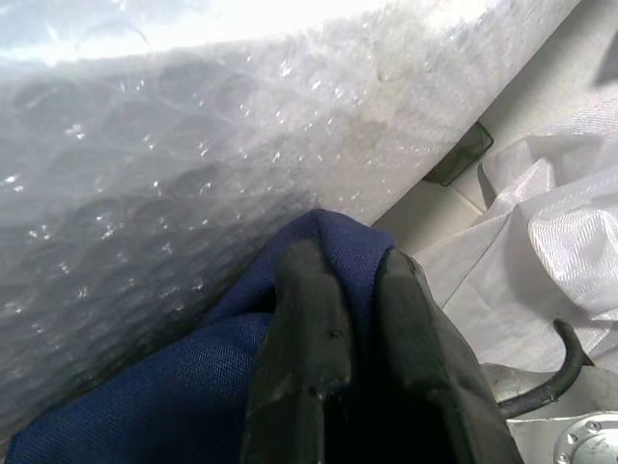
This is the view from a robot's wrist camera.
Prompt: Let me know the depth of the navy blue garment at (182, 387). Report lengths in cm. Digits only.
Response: 9.0

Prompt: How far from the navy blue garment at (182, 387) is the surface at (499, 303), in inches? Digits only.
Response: 14.2

